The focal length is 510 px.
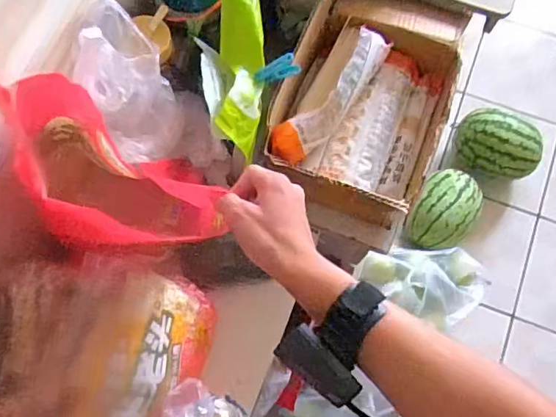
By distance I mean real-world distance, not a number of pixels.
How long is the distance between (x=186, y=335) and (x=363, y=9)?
1.731 feet

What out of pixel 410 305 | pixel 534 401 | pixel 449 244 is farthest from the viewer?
pixel 449 244

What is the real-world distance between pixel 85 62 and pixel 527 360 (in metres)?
1.272

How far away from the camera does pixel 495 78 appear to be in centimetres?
147.6

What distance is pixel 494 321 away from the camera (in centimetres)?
129.1

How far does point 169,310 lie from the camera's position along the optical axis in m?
0.600

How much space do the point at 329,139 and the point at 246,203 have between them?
32.2cm

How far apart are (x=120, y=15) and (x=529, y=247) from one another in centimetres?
117.7

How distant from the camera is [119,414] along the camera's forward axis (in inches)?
21.34

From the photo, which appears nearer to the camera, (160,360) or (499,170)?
(160,360)

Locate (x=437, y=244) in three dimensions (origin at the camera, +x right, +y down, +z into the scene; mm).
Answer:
(392, 88, 1262)

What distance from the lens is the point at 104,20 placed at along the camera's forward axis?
59.2 cm

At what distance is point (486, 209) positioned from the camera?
4.613 ft

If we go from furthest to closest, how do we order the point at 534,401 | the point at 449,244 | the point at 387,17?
1. the point at 449,244
2. the point at 387,17
3. the point at 534,401

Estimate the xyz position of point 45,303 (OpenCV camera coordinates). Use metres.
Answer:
(-0.266, 0.109, 0.579)

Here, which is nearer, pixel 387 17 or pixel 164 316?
pixel 164 316

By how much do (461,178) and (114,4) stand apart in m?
0.943

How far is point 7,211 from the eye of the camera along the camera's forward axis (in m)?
0.536

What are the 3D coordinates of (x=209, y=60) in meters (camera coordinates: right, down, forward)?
(-0.083, -0.180, 0.620)

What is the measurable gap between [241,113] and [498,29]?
3.776 ft

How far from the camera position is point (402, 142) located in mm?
761

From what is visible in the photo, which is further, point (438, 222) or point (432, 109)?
point (438, 222)

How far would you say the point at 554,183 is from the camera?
147.8 cm
